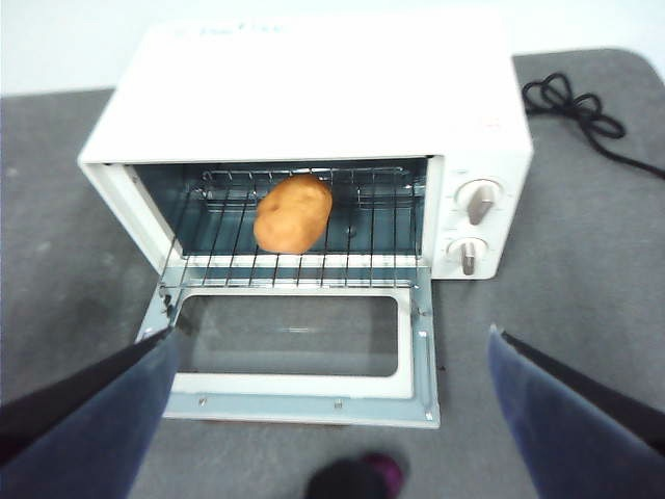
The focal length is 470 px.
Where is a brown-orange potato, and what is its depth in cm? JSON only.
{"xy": [293, 214], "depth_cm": 42.1}
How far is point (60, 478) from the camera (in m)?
0.081
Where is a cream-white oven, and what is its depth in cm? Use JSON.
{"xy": [312, 83], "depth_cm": 41.6}
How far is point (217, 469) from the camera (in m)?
0.422
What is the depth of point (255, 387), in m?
0.421
